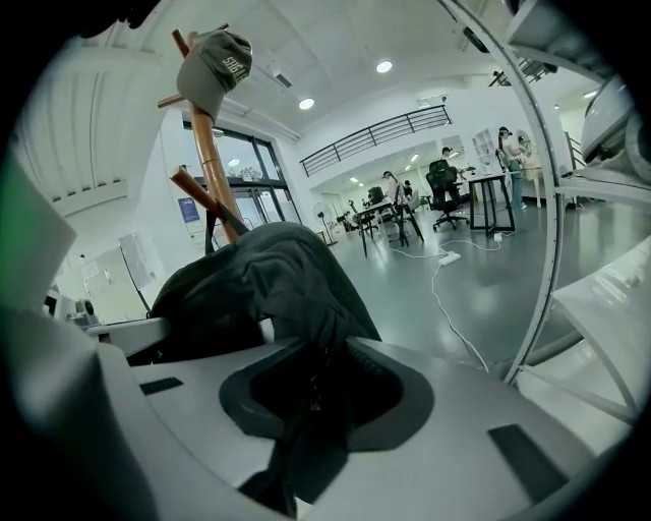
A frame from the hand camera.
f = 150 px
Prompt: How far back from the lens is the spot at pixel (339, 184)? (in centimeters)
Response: 546.2 centimeters

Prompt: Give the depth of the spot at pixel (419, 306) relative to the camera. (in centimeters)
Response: 105.4 centimeters

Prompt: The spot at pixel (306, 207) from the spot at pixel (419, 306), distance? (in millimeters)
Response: 5083 millimeters

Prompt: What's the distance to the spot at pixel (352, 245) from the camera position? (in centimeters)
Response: 380.6 centimeters

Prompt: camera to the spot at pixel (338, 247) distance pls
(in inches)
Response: 166.0 inches

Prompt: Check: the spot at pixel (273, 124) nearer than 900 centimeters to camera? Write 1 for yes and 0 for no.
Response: 1

